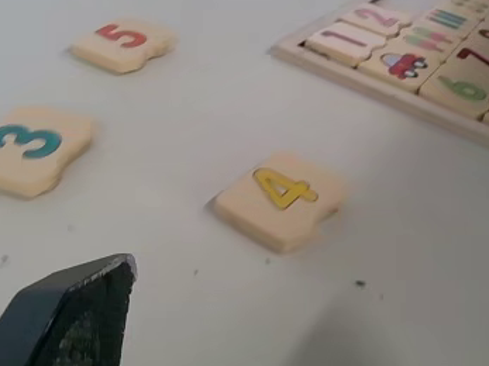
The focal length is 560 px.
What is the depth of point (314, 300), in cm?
13.7
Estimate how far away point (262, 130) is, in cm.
19.0
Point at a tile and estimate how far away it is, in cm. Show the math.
Location: (278, 204)
Opposite edges: (245, 174), (319, 223)
Span in the image = √((319 − 245)² + (223 − 174)²) = 89 px
True span ≈ 2.7 cm
Distance = focal length × true span / span in the image = 560 × 2.7 / 89 = 17.0 cm
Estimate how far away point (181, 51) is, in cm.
22.0
